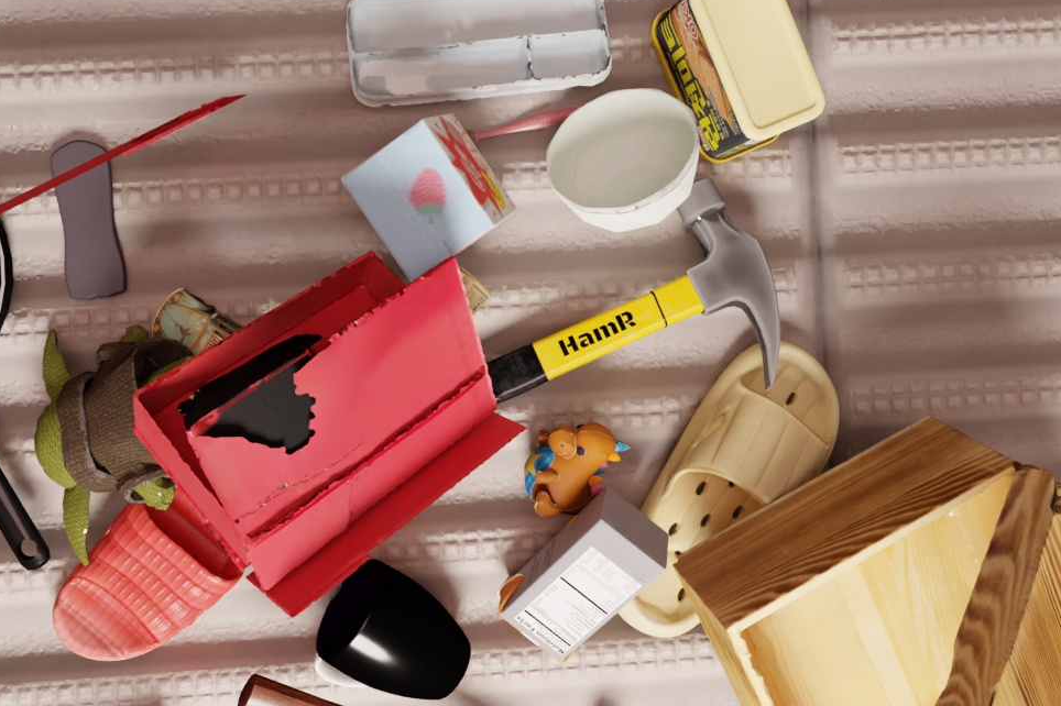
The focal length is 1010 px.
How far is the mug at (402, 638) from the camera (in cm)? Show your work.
Endpoints: (315, 644), (470, 644)
Physical size ≈ 12.0 cm
Size in pixels = 470 − 315 = 155 px
Distance from the camera = focal length × physical size / size in pixels = 1010 × 12.0 / 155 = 78.2 cm
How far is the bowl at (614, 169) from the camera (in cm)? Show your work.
Endpoints: (546, 160), (698, 160)
Physical size ≈ 11.7 cm
Size in pixels = 698 − 546 = 152 px
Distance from the camera = focal length × physical size / size in pixels = 1010 × 11.7 / 152 = 77.7 cm
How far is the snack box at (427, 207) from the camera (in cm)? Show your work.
Endpoints: (373, 228), (482, 155)
Physical size ≈ 9.8 cm
Size in pixels = √((482 − 373)² + (228 − 155)²) = 131 px
Distance from the camera = focal length × physical size / size in pixels = 1010 × 9.8 / 131 = 75.6 cm
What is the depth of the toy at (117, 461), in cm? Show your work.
Endpoints: (110, 342), (86, 564)
Physical size ≈ 16.5 cm
Size in pixels = √((110 − 86)² + (564 − 342)²) = 223 px
Distance from the camera = focal length × physical size / size in pixels = 1010 × 16.5 / 223 = 74.7 cm
